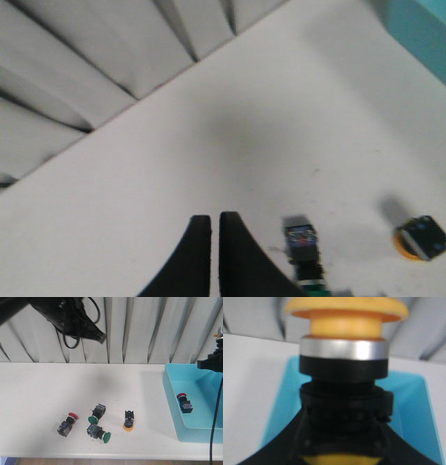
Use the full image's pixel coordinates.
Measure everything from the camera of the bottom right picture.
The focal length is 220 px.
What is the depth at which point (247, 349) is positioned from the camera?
0.487 meters

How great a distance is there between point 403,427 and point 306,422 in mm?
366

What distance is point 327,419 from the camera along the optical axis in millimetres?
70

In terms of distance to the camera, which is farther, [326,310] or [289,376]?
[289,376]

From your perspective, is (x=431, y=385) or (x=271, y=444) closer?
(x=271, y=444)

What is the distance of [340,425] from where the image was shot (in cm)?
6.9

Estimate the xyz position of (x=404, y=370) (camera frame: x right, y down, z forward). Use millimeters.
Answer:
(164, -26, 508)

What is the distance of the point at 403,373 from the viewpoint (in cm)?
36.6

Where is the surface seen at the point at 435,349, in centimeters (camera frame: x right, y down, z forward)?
(22.4, -7.0, 47.6)

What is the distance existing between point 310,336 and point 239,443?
354mm

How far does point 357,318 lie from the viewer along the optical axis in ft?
0.223

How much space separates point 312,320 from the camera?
74 millimetres

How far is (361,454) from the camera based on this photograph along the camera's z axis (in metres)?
0.066

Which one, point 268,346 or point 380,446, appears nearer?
point 380,446

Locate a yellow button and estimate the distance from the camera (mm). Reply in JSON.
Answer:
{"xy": [346, 333], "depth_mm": 69}

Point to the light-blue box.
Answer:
(277,414)

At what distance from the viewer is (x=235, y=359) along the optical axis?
46.8 centimetres

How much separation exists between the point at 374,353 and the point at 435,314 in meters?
0.363

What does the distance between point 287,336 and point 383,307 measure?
45.0cm
